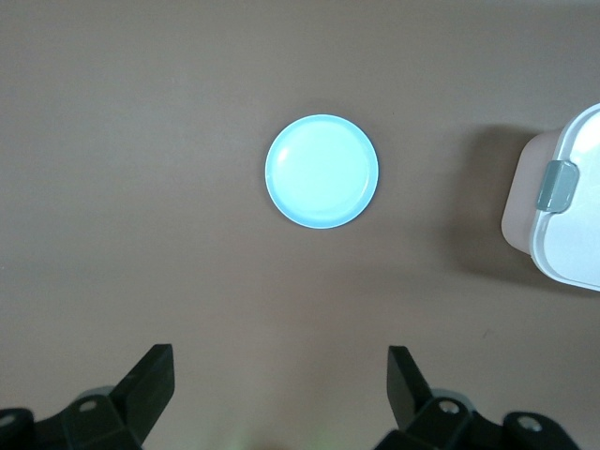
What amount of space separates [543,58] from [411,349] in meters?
0.54

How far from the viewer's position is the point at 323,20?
581 mm

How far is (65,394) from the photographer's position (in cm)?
69.4

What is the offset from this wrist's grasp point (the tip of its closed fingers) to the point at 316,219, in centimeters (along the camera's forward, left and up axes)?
(45.6, -3.3, 7.8)

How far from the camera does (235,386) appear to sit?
0.68m

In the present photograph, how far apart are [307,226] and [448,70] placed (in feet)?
1.13

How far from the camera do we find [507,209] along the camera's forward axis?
592 mm

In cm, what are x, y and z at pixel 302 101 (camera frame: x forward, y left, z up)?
(60.1, 0.1, 21.1)

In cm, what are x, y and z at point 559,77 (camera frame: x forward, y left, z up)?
(58.3, -41.5, 24.6)

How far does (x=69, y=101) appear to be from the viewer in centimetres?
61.2

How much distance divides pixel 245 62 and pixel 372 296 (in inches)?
17.90

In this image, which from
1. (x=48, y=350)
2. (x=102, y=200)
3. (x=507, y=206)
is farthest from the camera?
(x=48, y=350)

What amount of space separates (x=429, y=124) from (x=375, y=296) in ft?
1.01

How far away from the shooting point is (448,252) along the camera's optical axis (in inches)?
24.87

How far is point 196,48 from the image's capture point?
593mm

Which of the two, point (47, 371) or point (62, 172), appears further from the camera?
point (47, 371)

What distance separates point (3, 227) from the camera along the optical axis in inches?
25.49

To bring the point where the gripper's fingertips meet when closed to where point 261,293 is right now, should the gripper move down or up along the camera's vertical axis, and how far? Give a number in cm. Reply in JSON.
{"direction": "down", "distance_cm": 5.4}

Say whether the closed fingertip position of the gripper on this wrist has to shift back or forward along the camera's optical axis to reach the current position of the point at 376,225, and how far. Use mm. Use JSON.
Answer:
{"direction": "forward", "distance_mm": 464}

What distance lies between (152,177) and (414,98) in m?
0.46

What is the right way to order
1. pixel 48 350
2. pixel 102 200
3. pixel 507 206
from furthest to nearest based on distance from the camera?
1. pixel 48 350
2. pixel 102 200
3. pixel 507 206

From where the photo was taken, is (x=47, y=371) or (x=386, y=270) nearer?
(x=386, y=270)

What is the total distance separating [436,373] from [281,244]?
0.37 meters

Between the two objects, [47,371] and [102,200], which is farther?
[47,371]

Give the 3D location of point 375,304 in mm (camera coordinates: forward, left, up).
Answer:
(649, -129, -134)

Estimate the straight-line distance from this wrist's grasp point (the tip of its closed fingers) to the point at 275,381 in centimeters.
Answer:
56.0

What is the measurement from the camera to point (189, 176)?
0.62m
